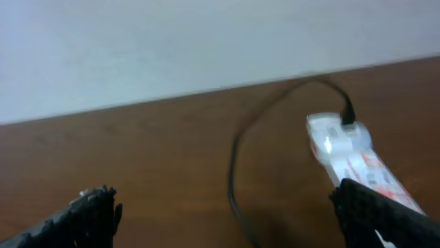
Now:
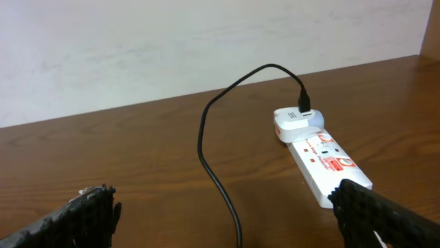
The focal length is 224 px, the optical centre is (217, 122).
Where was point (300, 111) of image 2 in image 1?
[342, 125]
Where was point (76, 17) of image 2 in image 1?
[96, 9]
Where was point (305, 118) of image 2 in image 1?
[349, 137]
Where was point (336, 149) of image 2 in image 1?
[384, 174]
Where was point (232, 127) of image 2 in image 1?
[259, 135]
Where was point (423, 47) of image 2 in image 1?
out of view
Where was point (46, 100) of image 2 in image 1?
[69, 94]
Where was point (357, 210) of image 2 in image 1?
on the gripper
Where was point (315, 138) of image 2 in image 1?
[357, 157]
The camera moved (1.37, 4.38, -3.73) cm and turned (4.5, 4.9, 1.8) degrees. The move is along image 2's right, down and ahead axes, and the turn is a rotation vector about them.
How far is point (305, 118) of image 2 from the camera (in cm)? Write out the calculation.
In image 1: (349, 137)
Lens distortion: small
Without the rotation = (349, 137) rotated by (-4.5, -4.9, -1.8) degrees = (326, 150)
Disparity in y = 150 - 118 = 32 px
Pixels from centre = 150 - 122 = 28 px
Depth = (focal length · move down - pixels from centre · move ahead) / disparity = (224 · 4.38 - 28 · (-3.73)) / 32 = (981.12 - (-104.44)) / 32 = 1085.56 / 32 = 33.9 cm
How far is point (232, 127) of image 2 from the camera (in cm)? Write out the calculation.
In image 1: (259, 135)
Lens distortion: small
Without the rotation = (259, 135) rotated by (-4.5, -4.9, -1.8) degrees = (240, 151)
Disparity in y = 151 - 127 = 24 px
Pixels from centre = 151 - 122 = 29 px
Depth = (focal length · move down - pixels from centre · move ahead) / disparity = (224 · 4.38 - 29 · (-3.73)) / 24 = (981.12 - (-108.17)) / 24 = 1089.29 / 24 = 45.4 cm
